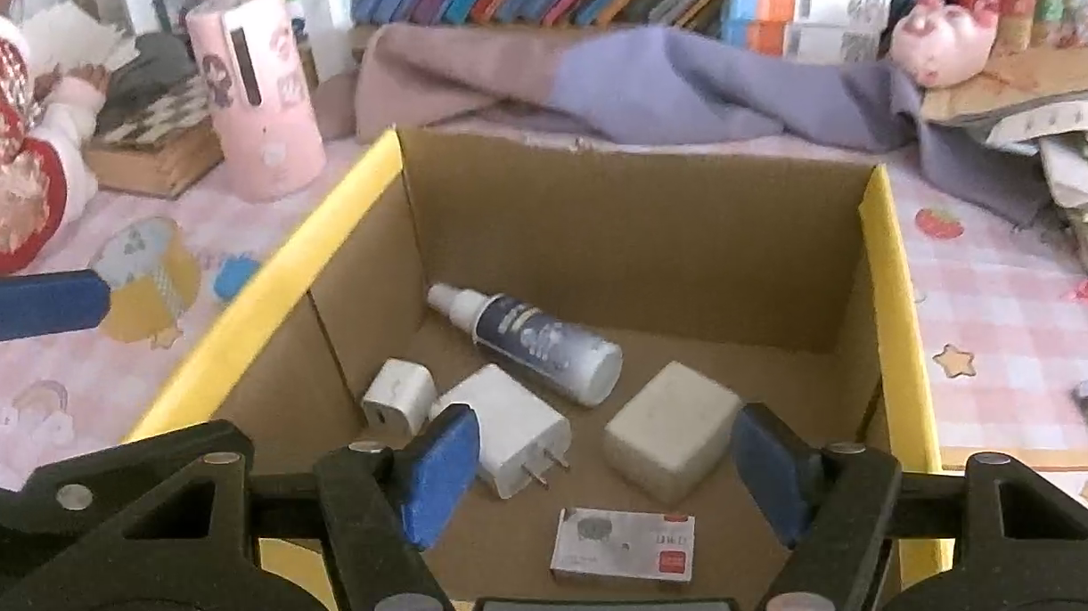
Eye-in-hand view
For the pale block at (671, 442), the stationary target, which direction must the yellow tape roll at (147, 281) be moved horizontally in the image? Answer in JSON.
Answer:
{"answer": "right"}
Which way, left or right, should the small white plug cube at (399, 393) be dragged across the image to reach the pale block at (671, 442)? Answer in JSON.
Answer:
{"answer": "right"}
With respect to the picture, does the pale block at (671, 442) head down or up to reach the small white-and-red card packet at (624, 546)? Answer in JSON.
Answer:
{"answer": "down"}
